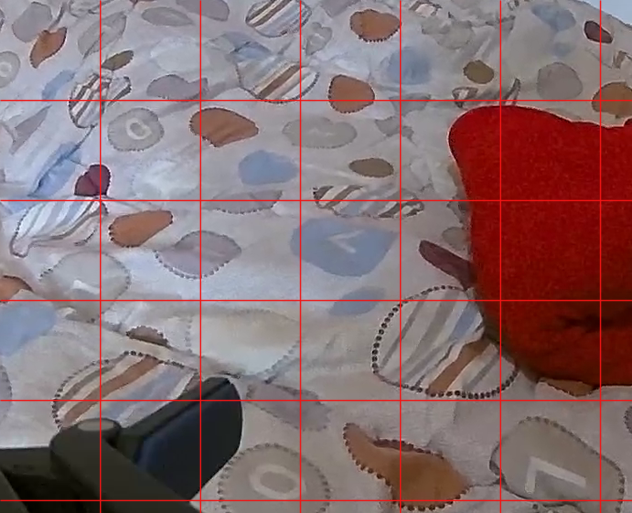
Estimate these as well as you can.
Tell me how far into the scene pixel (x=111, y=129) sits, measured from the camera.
~589 mm
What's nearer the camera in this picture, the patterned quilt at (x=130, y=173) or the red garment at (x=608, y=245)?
The red garment
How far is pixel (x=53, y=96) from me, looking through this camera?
~666 mm
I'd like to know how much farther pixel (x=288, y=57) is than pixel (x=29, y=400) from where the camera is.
~348 mm
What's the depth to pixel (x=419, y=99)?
~701 mm
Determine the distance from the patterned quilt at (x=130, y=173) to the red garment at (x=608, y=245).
~389 mm
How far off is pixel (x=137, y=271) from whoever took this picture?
~426 mm
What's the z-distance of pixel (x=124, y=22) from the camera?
~715 mm
